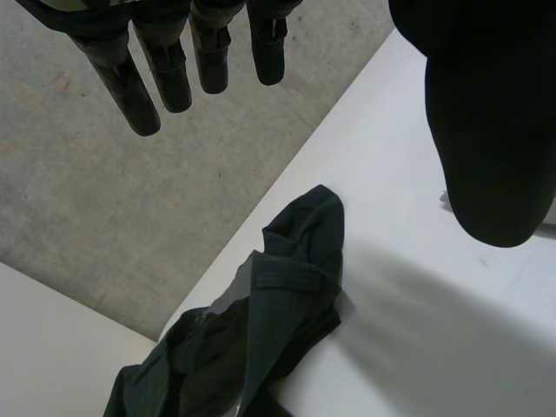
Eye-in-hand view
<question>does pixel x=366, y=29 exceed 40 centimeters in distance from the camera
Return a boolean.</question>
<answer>True</answer>
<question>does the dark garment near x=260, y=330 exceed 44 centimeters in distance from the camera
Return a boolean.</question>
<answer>False</answer>
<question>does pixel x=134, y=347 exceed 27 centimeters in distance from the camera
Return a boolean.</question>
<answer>True</answer>
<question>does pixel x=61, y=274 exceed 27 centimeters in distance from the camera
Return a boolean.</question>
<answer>True</answer>
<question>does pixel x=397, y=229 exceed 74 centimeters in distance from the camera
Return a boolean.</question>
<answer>False</answer>
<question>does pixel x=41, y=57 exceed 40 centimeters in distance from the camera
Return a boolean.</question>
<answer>True</answer>
